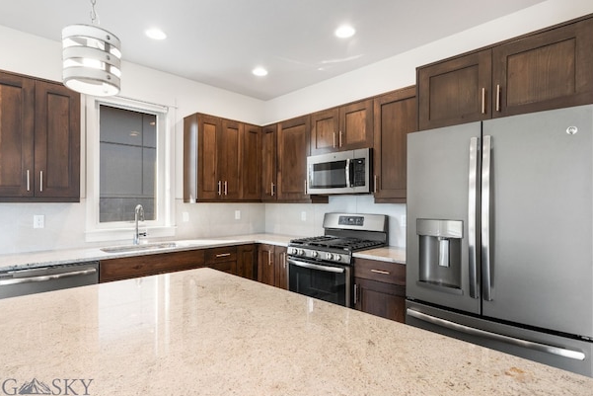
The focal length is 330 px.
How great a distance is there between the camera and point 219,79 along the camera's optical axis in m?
3.86

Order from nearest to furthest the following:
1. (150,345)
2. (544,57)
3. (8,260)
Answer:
(150,345) → (544,57) → (8,260)

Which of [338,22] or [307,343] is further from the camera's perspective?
[338,22]

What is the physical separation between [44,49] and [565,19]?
4.13m

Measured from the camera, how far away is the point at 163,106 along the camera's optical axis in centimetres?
361

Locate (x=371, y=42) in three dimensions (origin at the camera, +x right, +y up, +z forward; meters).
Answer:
(0.68, 1.40, 3.00)

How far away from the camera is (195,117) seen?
141 inches

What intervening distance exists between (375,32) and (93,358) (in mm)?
2942

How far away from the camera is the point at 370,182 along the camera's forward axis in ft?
10.1

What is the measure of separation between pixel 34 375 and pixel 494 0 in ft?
10.4

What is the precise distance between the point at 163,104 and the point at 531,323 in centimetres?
370

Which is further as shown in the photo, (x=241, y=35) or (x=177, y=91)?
(x=177, y=91)

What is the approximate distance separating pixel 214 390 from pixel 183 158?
11.1 feet

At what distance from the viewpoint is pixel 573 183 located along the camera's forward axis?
1.64 metres

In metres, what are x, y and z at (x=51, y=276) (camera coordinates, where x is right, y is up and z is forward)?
(-1.79, -0.57, 2.34)

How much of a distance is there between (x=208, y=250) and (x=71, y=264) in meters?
1.19

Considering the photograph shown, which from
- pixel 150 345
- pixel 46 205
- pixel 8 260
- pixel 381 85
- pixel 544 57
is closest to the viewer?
pixel 150 345

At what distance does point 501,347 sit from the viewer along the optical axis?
6.04 ft

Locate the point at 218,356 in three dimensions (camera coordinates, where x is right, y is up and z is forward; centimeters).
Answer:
(-20, -41, 84)

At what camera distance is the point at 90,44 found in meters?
1.21

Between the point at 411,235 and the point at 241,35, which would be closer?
the point at 411,235

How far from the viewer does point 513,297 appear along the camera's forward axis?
1.79 m

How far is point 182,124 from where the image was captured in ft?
12.4
